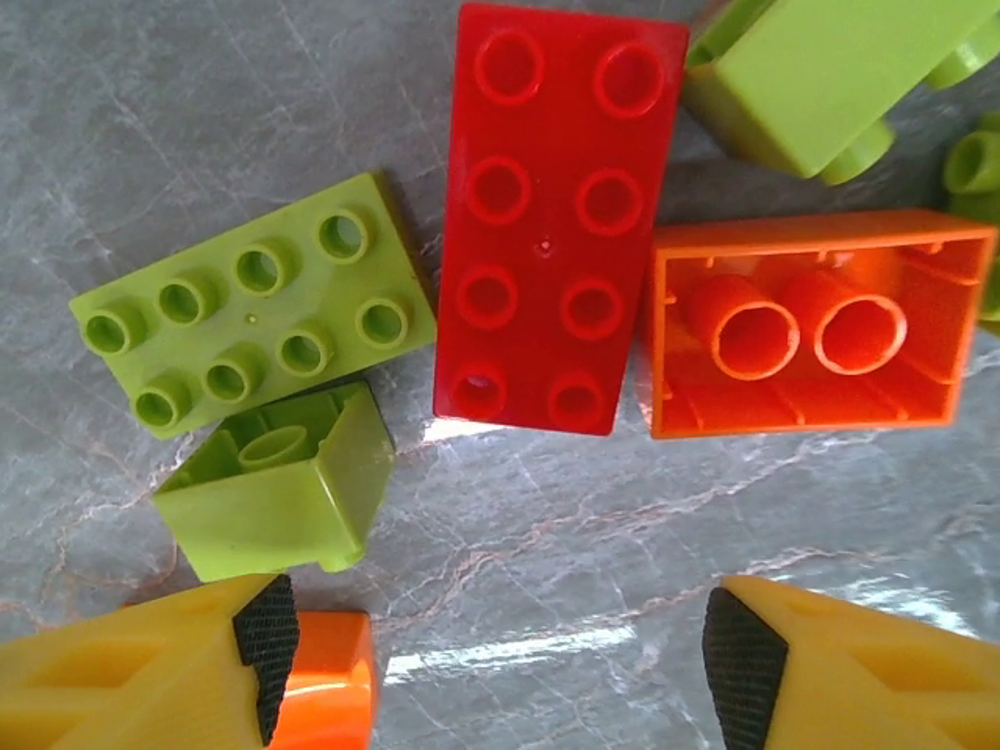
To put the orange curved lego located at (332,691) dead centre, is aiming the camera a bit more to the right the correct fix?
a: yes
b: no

b

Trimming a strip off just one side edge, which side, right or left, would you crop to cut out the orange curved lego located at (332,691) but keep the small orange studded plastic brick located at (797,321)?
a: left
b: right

a

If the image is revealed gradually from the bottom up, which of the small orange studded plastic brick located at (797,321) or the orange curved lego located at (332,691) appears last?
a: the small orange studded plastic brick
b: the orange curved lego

a

